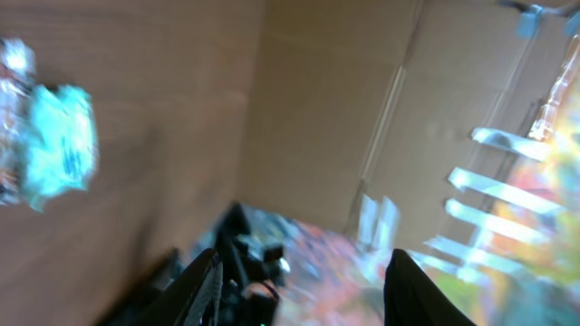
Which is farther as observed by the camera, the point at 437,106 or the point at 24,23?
the point at 437,106

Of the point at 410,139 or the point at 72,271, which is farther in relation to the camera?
the point at 410,139

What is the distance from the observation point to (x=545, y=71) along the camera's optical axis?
2.837 feet

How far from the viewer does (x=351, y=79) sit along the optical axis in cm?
91.7

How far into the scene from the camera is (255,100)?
3.180 ft

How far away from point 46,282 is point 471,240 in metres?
1.18

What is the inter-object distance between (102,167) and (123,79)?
0.13m

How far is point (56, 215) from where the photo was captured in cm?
35.2

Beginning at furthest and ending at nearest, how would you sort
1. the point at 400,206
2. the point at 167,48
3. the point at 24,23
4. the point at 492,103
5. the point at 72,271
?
the point at 400,206
the point at 492,103
the point at 167,48
the point at 72,271
the point at 24,23

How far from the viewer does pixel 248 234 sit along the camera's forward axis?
1.733 feet

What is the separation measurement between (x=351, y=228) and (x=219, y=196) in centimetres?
49.2

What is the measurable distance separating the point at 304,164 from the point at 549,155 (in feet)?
2.67

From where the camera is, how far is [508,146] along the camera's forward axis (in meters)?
0.94

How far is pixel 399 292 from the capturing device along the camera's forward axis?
0.265ft

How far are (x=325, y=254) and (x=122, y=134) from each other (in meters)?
0.91

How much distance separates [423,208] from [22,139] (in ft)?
3.48

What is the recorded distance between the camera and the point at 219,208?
95.5 cm

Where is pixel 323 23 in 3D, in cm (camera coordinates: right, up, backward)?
(9.4, 42.3, -88.0)

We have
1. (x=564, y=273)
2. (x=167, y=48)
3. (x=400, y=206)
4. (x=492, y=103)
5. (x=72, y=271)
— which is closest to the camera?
(x=72, y=271)

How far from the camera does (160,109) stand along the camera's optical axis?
0.50 m

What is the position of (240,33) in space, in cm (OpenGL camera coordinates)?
(-13.0, 32.9, -74.4)

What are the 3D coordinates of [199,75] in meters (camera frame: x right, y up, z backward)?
(-0.188, 0.180, -0.601)

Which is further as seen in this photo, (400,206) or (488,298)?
(488,298)
